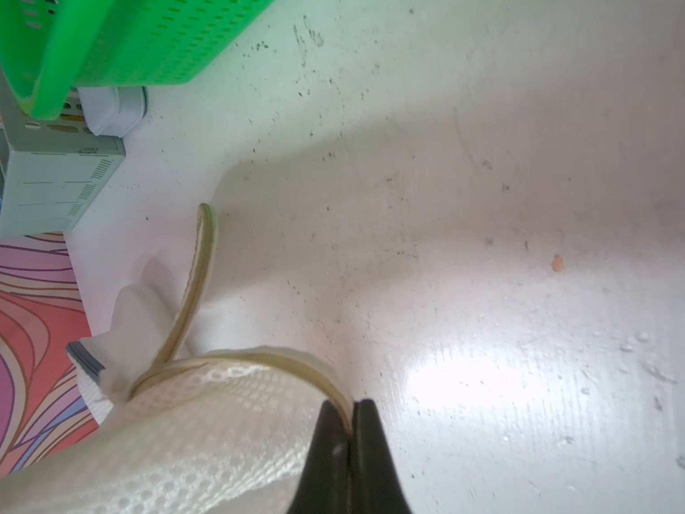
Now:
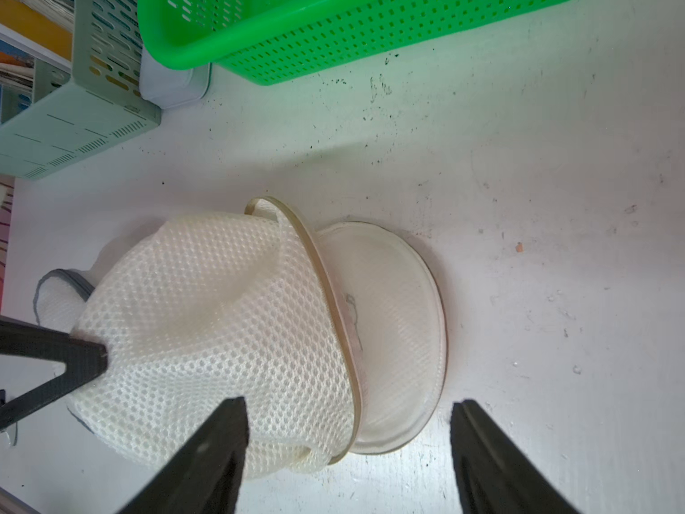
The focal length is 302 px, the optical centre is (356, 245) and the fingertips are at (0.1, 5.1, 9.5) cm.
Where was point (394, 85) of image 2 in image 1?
[325, 28]
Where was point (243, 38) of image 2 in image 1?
[71, 47]
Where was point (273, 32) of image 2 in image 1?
[94, 23]
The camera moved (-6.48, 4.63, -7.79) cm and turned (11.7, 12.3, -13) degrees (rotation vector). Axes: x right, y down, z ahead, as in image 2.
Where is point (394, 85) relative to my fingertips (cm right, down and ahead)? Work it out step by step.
In image 1: (325, 28)
Lens distortion: small
Corrected for the turn = (325, 28) rotated by (-11.7, -12.3, 13) degrees = (305, 98)
Parallax in x = 305 - 394 = -89 px
Pixels from centre = 305 - 356 = -51 px
Depth = (focal length * move right - pixels from centre * move ahead) / parallax = (302 * (-6.48) - (-51) * (-7.79)) / (-89) = (-1956.96 - 397.29) / (-89) = -2354.25 / (-89) = 26.5 cm
Right of the camera ≈ 3.4 cm
Down from the camera ≈ -13.1 cm
From the fingertips = (right, down, depth) - fingertips = (3.4, -13.1, 26.5) - (0.1, 5.1, 9.5) = (3.3, -18.2, 17.0) cm
Is that point where the fingertips would close? no
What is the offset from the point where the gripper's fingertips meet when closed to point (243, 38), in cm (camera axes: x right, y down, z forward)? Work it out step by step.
In image 1: (71, 47)
Lens distortion: small
Corrected for the turn = (71, 47) rotated by (-11.7, -12.3, 13) degrees = (30, 24)
Parallax in x = 30 - 243 = -213 px
Pixels from centre = 30 - 356 = -326 px
Depth = (focal length * move right - pixels from centre * move ahead) / parallax = (302 * (-6.48) - (-326) * (-7.79)) / (-213) = (-1956.96 - 2539.54) / (-213) = -4496.5 / (-213) = 21.1 cm
Right of the camera ≈ -7.9 cm
Down from the camera ≈ -13.5 cm
From the fingertips = (right, down, depth) - fingertips = (-7.9, -13.5, 21.1) - (0.1, 5.1, 9.5) = (-8.0, -18.6, 11.6) cm
Is that point where the fingertips would close? no
